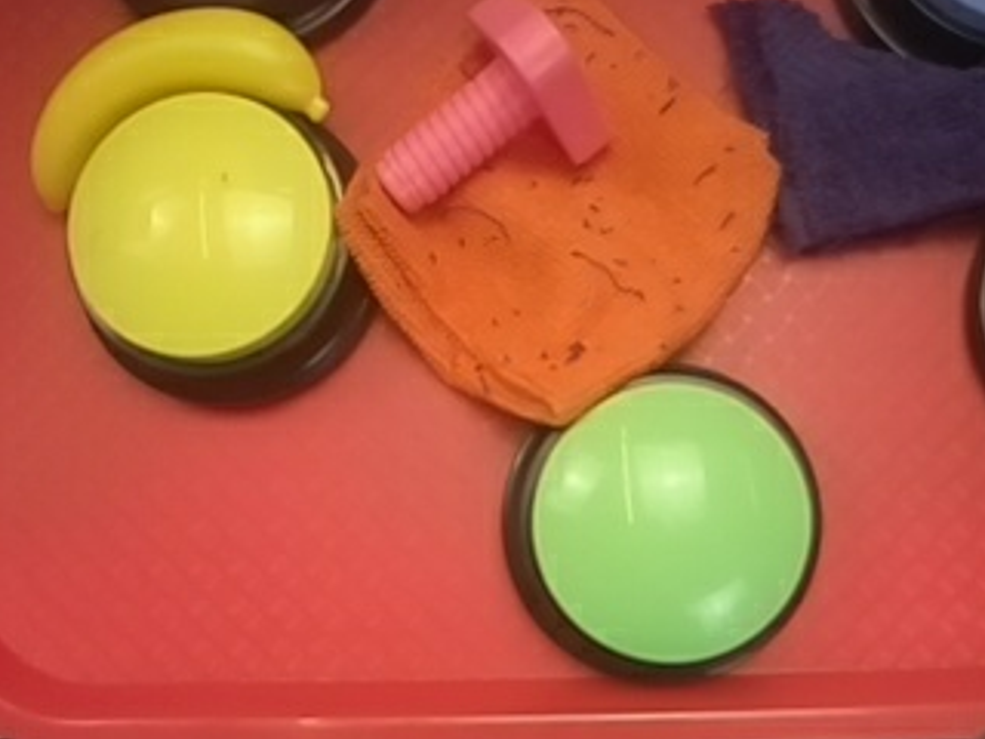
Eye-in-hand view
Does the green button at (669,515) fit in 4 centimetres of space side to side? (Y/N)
N.

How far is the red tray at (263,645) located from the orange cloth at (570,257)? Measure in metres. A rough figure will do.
0.14 metres.

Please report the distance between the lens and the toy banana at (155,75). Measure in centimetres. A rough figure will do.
26 centimetres.

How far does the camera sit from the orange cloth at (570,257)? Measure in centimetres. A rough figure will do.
27 centimetres.

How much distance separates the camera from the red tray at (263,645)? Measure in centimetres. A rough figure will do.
28 centimetres.

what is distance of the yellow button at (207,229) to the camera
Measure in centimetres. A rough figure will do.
26 centimetres.

